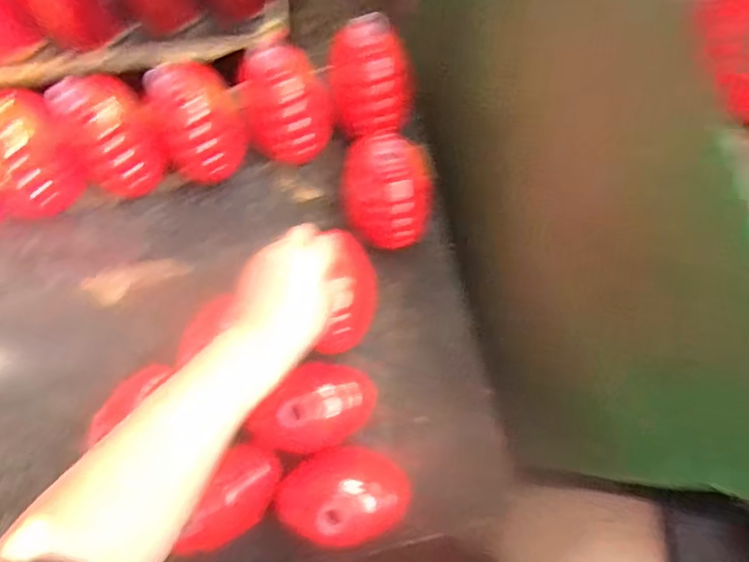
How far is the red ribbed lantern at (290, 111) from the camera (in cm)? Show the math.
Endpoints: (287, 43), (287, 164)
Actual size ≈ 14.0 cm
Apparent size = 164 − 43 = 121 px
Focal length ≈ 530 px
Distance from the camera = focal length × actual size ÷ apparent size = 530 × 14.0 ÷ 121 = 61.3 cm
